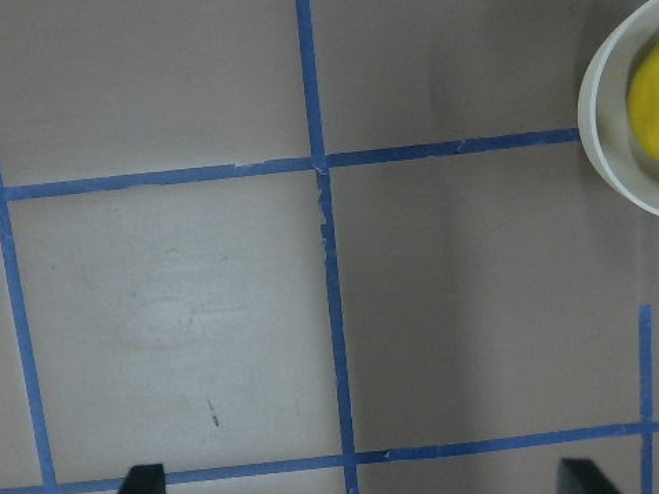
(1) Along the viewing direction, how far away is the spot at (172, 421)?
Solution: ~20.6 inches.
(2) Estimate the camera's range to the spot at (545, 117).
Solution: ~18.8 inches.
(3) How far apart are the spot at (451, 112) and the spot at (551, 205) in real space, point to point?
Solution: ~4.2 inches.
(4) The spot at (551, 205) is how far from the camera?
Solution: ~19.4 inches.
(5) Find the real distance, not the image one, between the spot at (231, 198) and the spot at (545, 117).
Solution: ~9.4 inches.
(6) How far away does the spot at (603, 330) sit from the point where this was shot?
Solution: ~20.5 inches.
